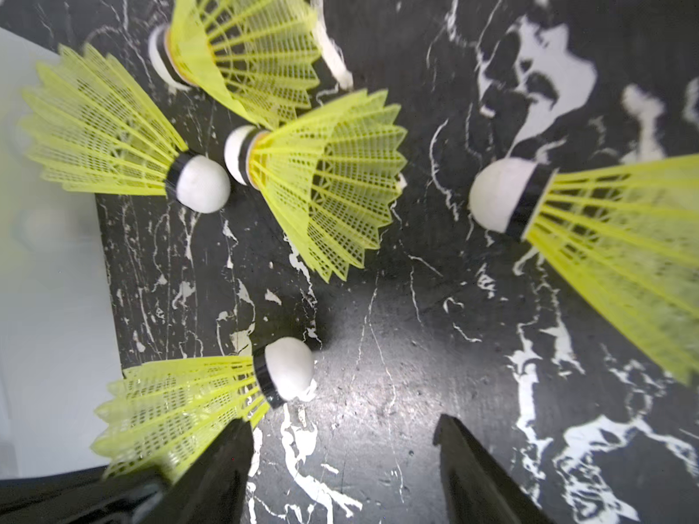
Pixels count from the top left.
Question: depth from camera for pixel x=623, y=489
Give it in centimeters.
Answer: 13 cm.

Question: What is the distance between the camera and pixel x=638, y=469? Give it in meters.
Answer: It's 0.12 m away.

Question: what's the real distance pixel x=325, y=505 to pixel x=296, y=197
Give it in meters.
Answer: About 0.17 m, straight-line.

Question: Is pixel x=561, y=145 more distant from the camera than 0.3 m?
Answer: no

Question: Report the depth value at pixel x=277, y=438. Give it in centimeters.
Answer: Its depth is about 17 cm.

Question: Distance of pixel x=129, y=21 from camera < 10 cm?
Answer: no

